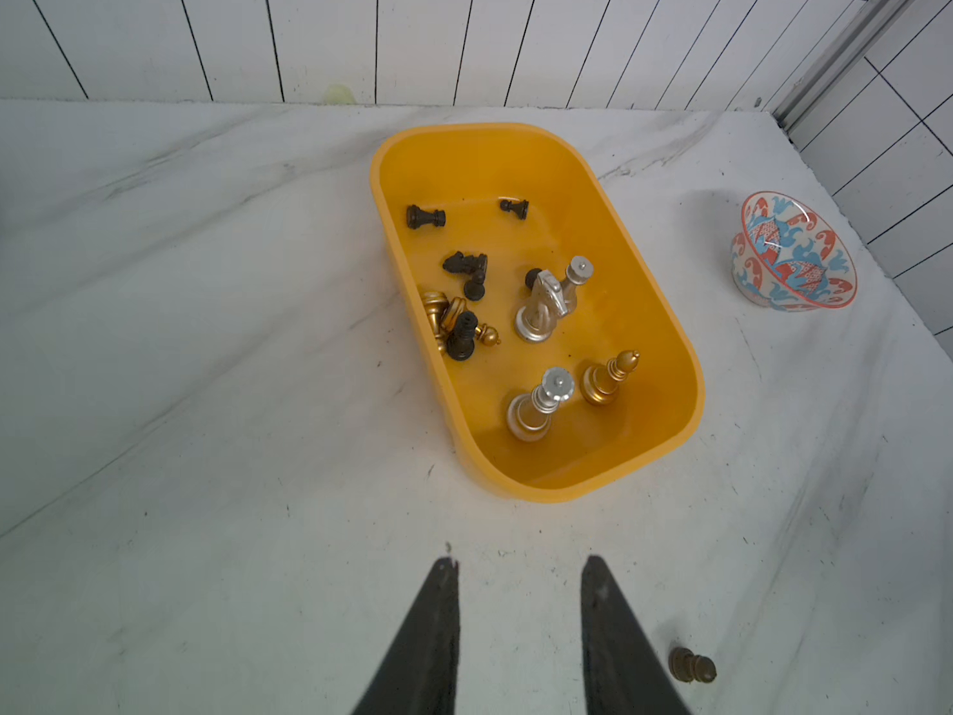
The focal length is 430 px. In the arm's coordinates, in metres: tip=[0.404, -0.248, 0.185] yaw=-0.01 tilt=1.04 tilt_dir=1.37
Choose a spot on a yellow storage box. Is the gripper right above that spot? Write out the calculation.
Yellow storage box: at (473, 162)
Where the gripper would land: (413, 595)
Offset right in the picture ≈ 0.009 m
Offset up in the picture ≈ 0.270 m
Picture right, in the arm's axes = (cos(yaw), sin(yaw)) = (cos(-0.01), sin(-0.01)) = (1.000, -0.010)
Picture up, in the arm's axes = (-sin(yaw), cos(yaw)) = (0.010, 1.000)
Move = offset right · picture right + offset up · picture up = 0.009 · (1.000, -0.010) + 0.270 · (0.010, 1.000) = (0.012, 0.270) m
New position = tip + move = (0.404, -0.248) + (0.012, 0.270) = (0.416, 0.022) m
Distance to move = √(0.012² + 0.270²) = 0.270 m
Lined up (within 0.02 m)? 0.270 ≥ 0.02, so no
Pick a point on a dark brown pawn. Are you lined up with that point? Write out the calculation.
Dark brown pawn: at (691, 666)
Where the gripper would land: (413, 595)
Offset right in the picture ≈ 0.152 m
Offset up in the picture ≈ -0.030 m
Picture right, in the arm's axes = (cos(yaw), sin(yaw)) = (cos(-0.01), sin(-0.01)) = (1.000, -0.010)
Picture up, in the arm's axes = (-sin(yaw), cos(yaw)) = (0.010, 1.000)
Move = offset right · picture right + offset up · picture up = 0.152 · (1.000, -0.010) + (-0.030) · (0.010, 1.000) = (0.152, -0.032) m
New position = tip + move = (0.404, -0.248) + (0.152, -0.032) = (0.556, -0.280) m
Distance to move = √(0.152² + (-0.032)²) = 0.155 m
Lined up (within 0.02 m)? 0.155 ≥ 0.02, so no
